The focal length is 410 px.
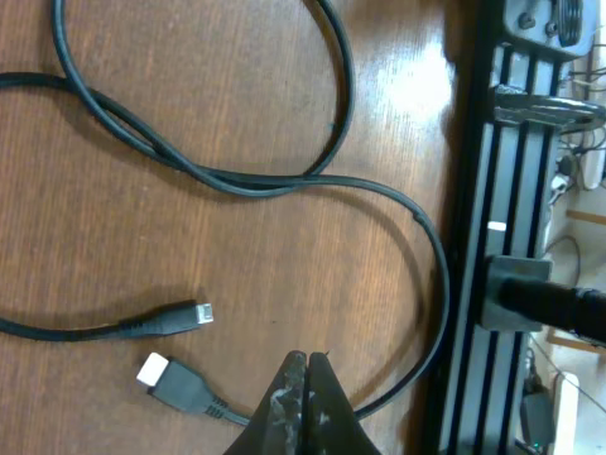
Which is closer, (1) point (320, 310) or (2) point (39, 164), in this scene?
(2) point (39, 164)

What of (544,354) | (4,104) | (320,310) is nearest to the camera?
(4,104)

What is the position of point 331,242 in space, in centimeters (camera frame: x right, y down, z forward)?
(1.7, 0.9, 24.2)

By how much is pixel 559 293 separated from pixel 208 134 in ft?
0.684

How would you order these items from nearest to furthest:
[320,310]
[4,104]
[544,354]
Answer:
[4,104] < [320,310] < [544,354]

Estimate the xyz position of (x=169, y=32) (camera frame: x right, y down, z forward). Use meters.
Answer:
(-0.068, -0.099, 0.210)

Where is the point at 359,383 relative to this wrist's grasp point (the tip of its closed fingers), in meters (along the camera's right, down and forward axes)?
(0.033, 0.063, 0.158)

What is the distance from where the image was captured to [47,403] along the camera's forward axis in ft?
0.672

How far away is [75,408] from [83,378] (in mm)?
16

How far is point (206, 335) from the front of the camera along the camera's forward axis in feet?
0.738

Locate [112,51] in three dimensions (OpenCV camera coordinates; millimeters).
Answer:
(-93, -87, 203)

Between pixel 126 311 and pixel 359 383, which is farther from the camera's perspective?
pixel 359 383

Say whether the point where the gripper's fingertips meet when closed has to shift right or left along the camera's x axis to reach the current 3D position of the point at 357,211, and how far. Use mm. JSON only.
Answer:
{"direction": "right", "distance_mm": 31}

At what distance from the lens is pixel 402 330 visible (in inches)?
10.24

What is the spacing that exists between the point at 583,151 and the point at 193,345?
1.650 meters

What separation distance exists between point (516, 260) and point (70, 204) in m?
0.255

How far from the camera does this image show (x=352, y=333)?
0.250 m

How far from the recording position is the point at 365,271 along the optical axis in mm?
250

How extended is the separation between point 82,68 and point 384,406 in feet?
0.828

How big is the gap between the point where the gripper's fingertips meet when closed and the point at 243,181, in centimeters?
14.3

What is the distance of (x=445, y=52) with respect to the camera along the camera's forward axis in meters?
0.256

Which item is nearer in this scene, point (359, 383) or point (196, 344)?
point (196, 344)

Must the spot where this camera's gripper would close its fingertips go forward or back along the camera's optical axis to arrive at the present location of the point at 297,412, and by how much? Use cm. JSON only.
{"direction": "back", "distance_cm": 2.8}

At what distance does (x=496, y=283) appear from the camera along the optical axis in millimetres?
250

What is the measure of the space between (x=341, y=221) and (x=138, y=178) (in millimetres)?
113

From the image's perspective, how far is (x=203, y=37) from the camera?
215mm

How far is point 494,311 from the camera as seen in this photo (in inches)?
9.90
